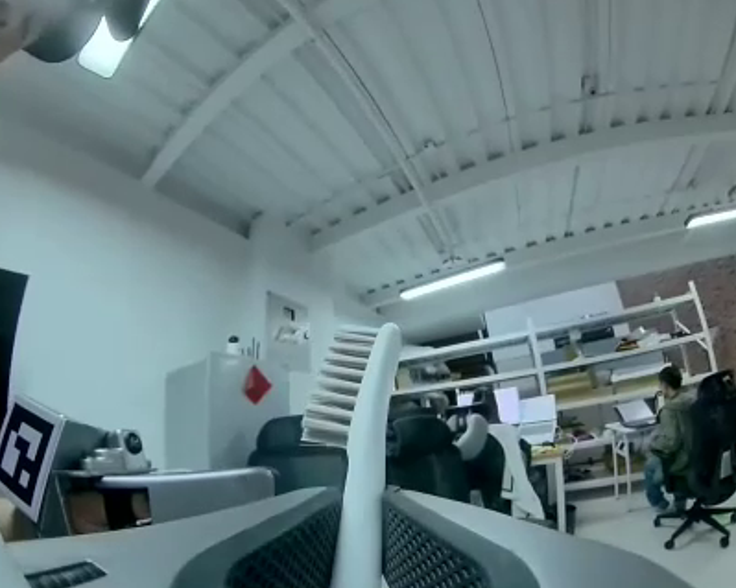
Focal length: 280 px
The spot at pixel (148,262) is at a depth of 2.06 m.
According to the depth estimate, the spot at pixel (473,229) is 4.29 m from the camera.
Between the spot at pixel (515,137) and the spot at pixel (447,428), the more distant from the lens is the spot at pixel (515,137).
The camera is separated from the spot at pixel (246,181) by 2.89 m.
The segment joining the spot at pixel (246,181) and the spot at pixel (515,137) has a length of 2.93 m.
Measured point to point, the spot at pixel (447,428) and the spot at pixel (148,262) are 2.70 m apart.
